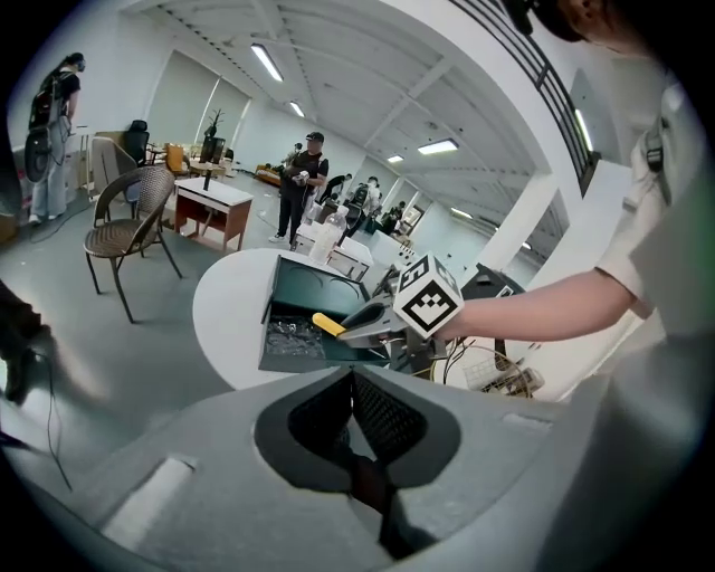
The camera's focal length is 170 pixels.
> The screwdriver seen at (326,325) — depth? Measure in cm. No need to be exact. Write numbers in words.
twenty-seven centimetres
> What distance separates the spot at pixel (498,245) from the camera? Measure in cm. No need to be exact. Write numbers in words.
one hundred forty-three centimetres
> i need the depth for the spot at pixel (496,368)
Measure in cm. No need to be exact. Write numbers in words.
eighty-nine centimetres
